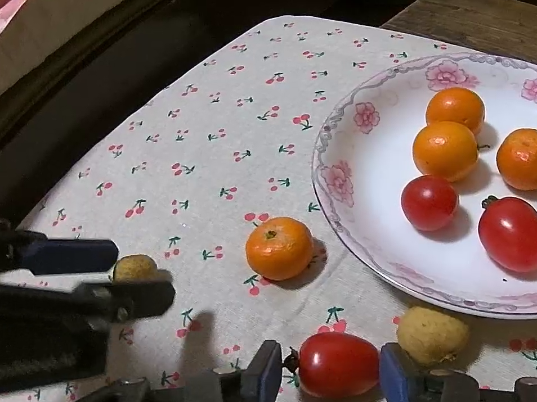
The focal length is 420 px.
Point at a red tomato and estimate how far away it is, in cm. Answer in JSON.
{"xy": [338, 365], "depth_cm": 14.2}
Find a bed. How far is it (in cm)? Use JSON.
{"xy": [14, 5], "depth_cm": 22.8}
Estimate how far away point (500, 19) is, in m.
0.348
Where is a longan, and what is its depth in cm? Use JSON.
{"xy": [432, 326], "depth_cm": 16.3}
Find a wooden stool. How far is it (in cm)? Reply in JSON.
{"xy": [521, 27], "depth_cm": 33.6}
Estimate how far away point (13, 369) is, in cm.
9.6
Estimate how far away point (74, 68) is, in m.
0.307
